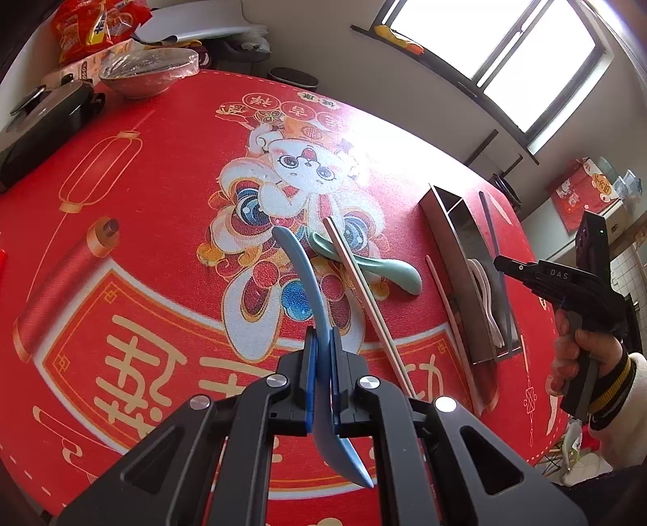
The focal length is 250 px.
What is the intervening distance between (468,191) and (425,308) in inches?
16.50

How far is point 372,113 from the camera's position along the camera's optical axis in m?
1.13

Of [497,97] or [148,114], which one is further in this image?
[497,97]

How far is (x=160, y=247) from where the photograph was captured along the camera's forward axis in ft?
0.63

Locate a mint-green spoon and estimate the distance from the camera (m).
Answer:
[388,275], 0.259 m

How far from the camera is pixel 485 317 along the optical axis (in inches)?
9.84

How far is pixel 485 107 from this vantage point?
3.173 ft

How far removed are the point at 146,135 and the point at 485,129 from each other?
5.397ft

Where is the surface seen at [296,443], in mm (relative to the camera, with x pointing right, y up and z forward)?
(-19, -134, 158)

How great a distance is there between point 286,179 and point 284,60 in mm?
1067

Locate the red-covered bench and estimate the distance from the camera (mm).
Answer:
(162, 243), 194 mm

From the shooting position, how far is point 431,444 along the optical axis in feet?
0.18

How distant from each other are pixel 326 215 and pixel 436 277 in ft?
0.53

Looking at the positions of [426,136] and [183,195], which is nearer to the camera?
[183,195]

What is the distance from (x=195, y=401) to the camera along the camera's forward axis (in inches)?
2.52

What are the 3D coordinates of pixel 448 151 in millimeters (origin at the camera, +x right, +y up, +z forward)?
(794, 737, 1289)

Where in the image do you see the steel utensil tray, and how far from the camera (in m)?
[457, 251], 0.301 m

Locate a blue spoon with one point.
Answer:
(307, 283)

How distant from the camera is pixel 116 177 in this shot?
0.20 meters

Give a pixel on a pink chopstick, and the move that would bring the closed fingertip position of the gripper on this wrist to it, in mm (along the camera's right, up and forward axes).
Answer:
[364, 300], offset (41, 5, 105)

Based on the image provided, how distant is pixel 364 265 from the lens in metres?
0.26

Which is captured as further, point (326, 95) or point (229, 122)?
point (326, 95)
